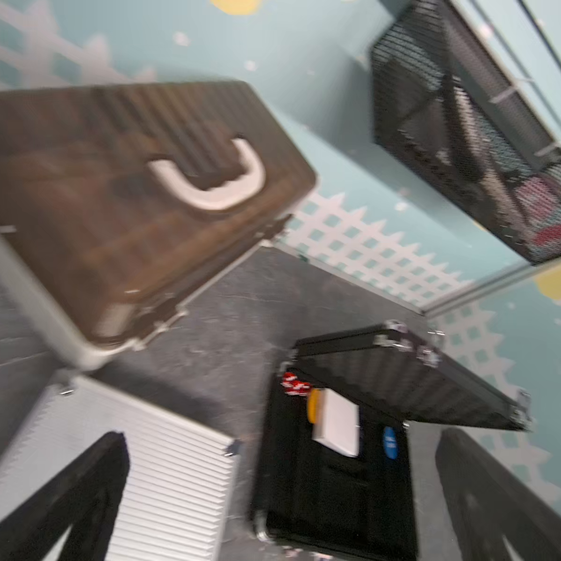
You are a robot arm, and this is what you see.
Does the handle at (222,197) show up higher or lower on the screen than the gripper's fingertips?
Higher

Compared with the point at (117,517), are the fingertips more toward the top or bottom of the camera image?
Top

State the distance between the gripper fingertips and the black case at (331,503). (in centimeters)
45.0 cm

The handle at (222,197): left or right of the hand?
Left

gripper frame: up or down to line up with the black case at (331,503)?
Down

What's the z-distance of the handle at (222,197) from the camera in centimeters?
29.9 cm

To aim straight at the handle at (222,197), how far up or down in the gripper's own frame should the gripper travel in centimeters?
Up by 1.2 cm

